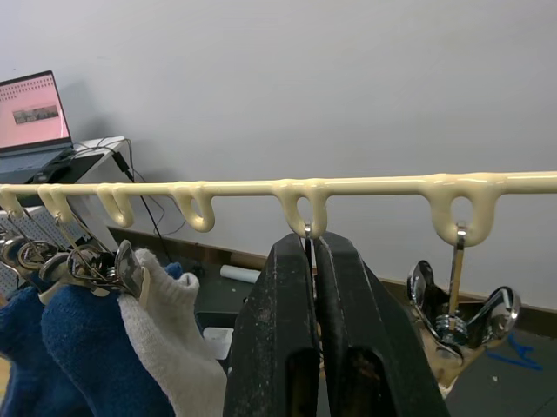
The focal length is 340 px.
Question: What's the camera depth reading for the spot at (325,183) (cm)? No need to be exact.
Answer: Around 9 centimetres

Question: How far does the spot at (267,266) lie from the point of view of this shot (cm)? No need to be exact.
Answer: Around 8 centimetres

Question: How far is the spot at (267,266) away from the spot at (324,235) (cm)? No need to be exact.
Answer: Around 2 centimetres

